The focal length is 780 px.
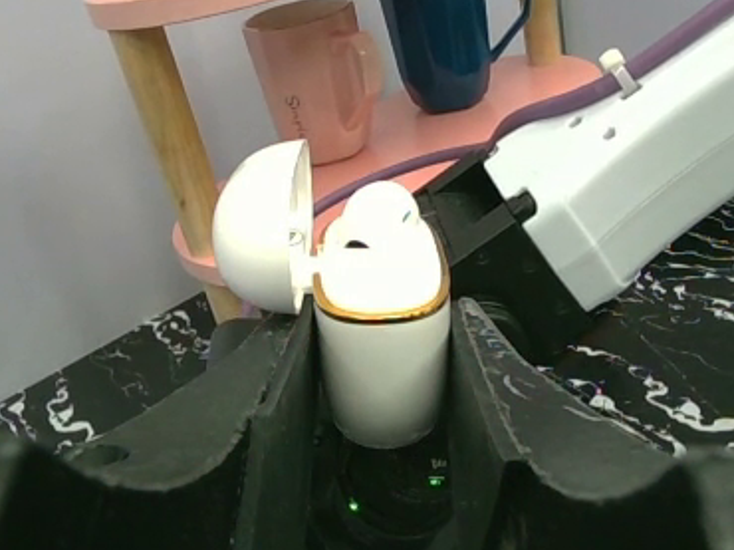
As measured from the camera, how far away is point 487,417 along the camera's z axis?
0.088m

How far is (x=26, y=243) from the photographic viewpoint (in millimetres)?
733

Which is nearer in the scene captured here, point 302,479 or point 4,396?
point 302,479

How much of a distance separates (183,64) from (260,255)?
0.696 m

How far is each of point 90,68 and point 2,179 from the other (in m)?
0.128

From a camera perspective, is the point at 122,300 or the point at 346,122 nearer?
the point at 346,122

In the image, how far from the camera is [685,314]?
25.67 inches

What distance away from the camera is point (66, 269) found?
0.767 m

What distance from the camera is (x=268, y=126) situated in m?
0.852

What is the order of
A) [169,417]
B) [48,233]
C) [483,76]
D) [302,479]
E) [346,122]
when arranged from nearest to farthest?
[169,417] → [302,479] → [346,122] → [483,76] → [48,233]

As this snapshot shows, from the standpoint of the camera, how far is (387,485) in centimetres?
32.7

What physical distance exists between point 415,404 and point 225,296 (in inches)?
15.47

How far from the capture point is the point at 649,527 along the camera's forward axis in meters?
0.043

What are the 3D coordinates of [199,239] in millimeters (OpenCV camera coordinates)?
(-106, -23, 492)

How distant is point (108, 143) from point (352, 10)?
32.8 centimetres

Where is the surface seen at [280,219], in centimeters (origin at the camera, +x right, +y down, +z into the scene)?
(-1.4, -0.9, 12.8)

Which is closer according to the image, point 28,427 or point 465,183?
point 465,183

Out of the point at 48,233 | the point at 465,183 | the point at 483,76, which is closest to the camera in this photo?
the point at 465,183

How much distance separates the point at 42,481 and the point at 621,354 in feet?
2.081

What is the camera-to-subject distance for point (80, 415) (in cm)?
71.9

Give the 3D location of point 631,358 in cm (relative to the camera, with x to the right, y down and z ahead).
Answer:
(21.3, 6.6, 62.2)

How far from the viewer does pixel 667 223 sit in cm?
26.8

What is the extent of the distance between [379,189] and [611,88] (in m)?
0.171
